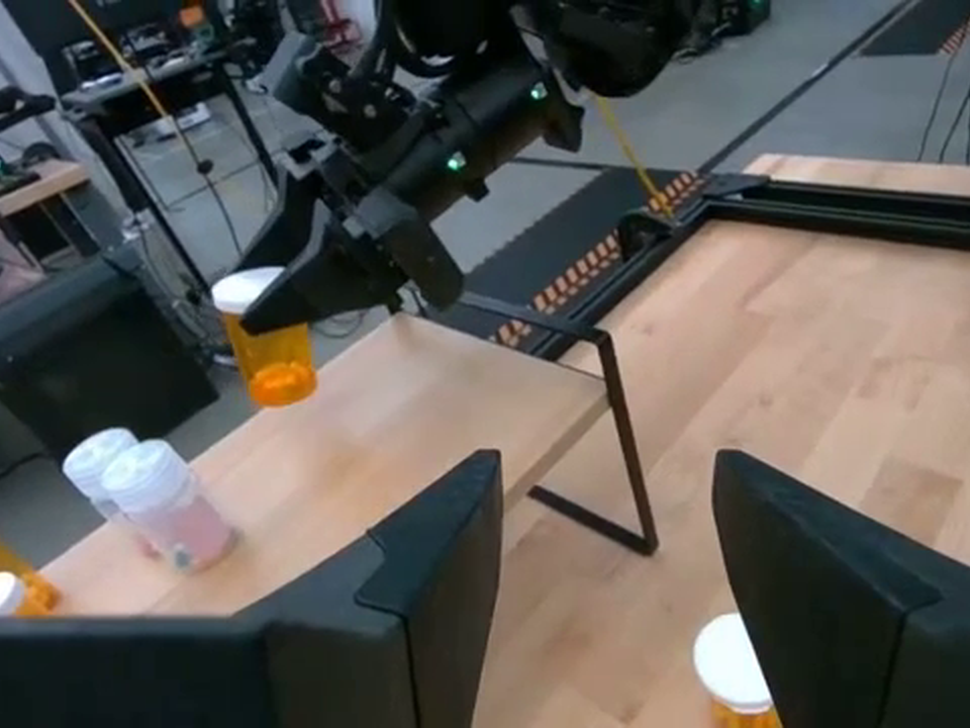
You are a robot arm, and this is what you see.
> Does the bottle at [152, 482] measure less than 3 inches from side to side?
yep
> The bottle at [152, 482] length?
2.6 inches
